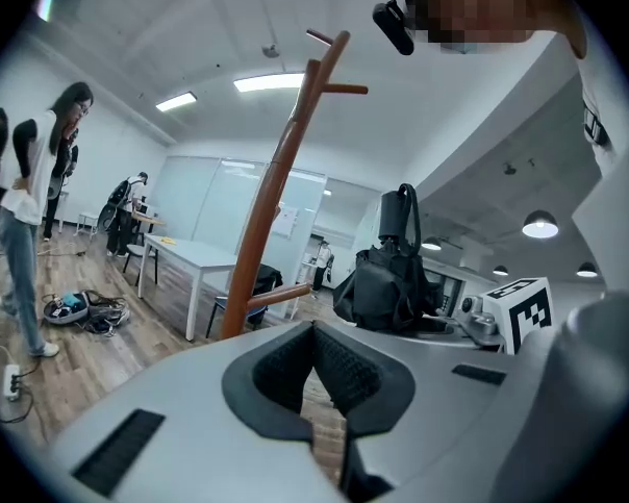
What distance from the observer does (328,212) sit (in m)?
4.90

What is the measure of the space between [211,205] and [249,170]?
1.03 m

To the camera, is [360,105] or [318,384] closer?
[318,384]

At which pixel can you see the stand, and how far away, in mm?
(272, 190), 211 mm

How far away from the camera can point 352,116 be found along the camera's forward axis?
7.071ft

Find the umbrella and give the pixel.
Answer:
(384, 285)

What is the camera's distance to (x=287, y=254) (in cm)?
252.2

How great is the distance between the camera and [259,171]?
2.64 m

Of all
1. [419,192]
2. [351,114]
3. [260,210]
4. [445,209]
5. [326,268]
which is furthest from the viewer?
[326,268]

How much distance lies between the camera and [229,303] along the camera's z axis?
8.49 inches

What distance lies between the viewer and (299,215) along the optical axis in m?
2.53

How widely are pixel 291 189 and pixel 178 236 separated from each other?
2669 millimetres

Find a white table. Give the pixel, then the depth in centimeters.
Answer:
[193, 256], 135.6 centimeters

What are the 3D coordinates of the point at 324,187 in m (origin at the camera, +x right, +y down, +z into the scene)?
(0.169, -1.064, 2.517)

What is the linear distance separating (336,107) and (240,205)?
8.068 feet

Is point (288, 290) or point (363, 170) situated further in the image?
point (363, 170)

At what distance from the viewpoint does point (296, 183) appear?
2.56 m

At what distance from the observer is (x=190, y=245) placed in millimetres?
1797

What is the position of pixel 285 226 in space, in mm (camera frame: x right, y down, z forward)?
(-470, -411, 2542)

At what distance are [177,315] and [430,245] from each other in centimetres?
541.2
